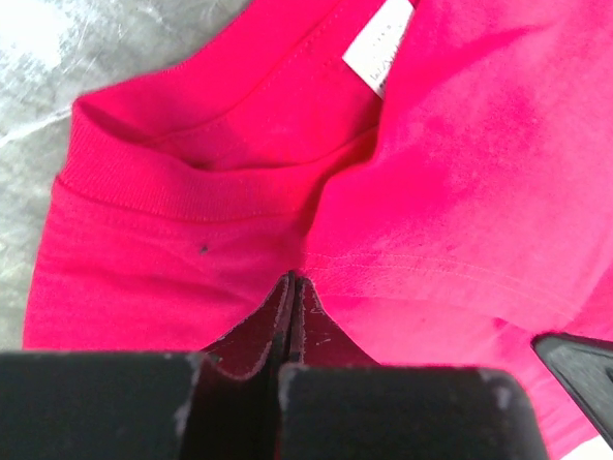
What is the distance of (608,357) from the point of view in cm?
20.4

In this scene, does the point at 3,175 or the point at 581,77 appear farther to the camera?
the point at 581,77

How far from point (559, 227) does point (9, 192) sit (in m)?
0.23

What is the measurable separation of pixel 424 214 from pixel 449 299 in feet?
0.20

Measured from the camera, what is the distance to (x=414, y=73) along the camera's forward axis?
0.425ft

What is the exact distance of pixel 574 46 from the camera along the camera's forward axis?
14.5 cm

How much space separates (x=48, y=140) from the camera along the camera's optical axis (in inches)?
4.47

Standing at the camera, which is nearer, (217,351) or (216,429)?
(216,429)

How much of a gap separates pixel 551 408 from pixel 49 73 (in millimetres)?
479

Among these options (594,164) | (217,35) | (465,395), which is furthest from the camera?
(594,164)

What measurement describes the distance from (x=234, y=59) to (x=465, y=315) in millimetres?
195

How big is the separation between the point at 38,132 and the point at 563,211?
0.21 metres

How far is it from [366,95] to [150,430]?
12.2cm

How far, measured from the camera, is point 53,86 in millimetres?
107

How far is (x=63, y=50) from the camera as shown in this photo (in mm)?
103

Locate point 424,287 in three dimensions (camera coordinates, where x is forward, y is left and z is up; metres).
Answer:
(0.183, -0.054, -0.026)

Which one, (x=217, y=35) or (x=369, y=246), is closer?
(x=217, y=35)

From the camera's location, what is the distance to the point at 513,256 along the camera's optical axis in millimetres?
194

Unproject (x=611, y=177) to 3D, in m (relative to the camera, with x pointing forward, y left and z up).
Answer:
(0.194, -0.150, 0.026)

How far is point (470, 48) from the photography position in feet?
0.43

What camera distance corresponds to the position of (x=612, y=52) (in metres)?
0.15

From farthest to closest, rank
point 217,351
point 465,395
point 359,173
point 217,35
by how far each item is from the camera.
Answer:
point 359,173 > point 217,35 > point 217,351 > point 465,395

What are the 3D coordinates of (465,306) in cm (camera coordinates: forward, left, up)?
(20.6, -8.2, -4.0)
